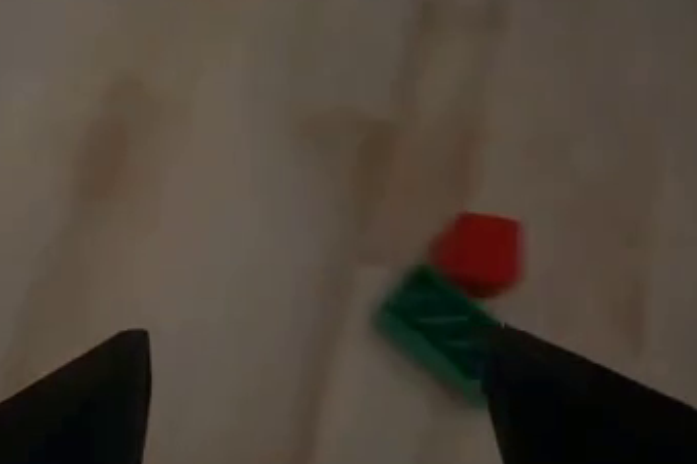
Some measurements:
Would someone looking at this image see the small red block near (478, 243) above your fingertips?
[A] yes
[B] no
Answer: A
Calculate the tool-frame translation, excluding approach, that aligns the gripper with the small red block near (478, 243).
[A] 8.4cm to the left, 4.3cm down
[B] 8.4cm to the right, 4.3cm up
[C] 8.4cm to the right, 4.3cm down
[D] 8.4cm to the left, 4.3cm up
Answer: C
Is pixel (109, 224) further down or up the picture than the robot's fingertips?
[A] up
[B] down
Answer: A
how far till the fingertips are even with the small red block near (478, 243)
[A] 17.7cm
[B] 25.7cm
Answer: A
